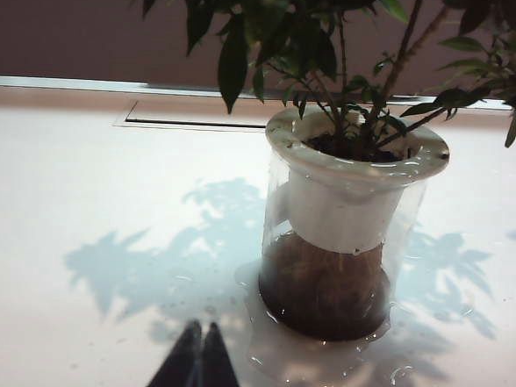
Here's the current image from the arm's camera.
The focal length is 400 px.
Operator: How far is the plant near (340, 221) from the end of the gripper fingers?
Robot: Something like 16.1 centimeters.
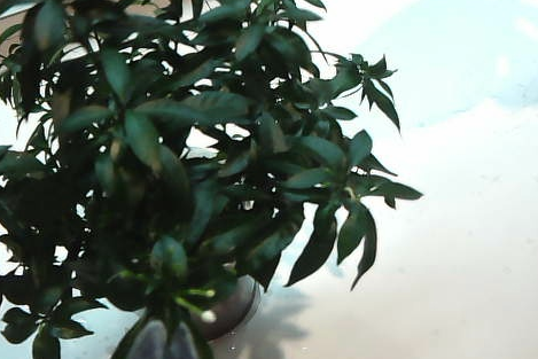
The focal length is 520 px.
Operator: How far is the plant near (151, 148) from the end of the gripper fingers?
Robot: Something like 7.6 centimeters.
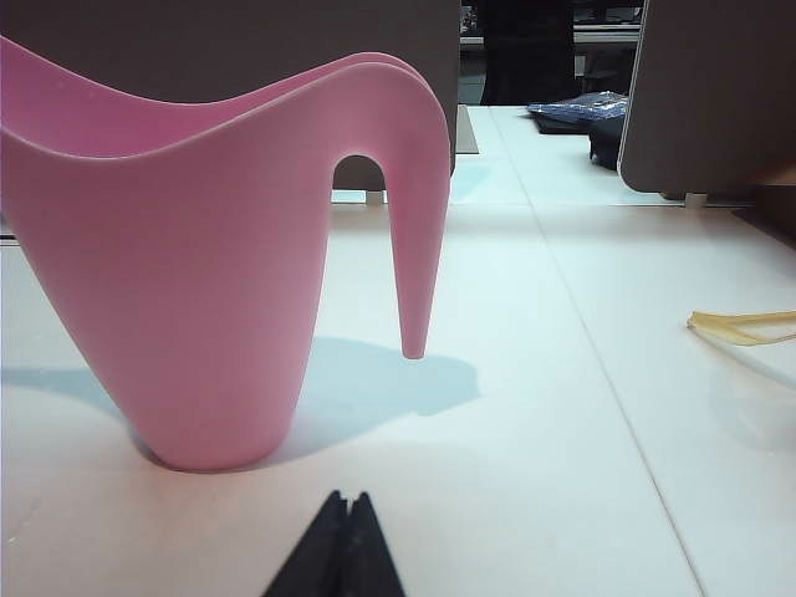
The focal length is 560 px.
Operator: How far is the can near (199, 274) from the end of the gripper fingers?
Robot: Something like 16.2 centimeters.
